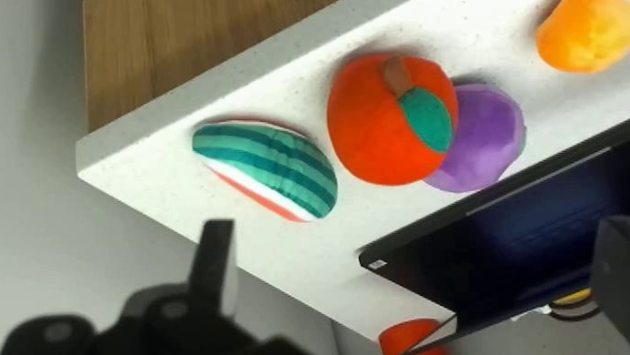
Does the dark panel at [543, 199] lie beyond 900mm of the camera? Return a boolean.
false

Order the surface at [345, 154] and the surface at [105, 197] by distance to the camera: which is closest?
surface at [345, 154]

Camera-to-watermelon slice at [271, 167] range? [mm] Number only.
433

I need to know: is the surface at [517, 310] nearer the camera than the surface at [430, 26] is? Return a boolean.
false

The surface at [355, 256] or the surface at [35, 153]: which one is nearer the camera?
surface at [35, 153]

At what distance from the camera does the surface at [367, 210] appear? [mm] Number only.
572

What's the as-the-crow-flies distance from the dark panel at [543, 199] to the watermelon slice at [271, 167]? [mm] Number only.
276

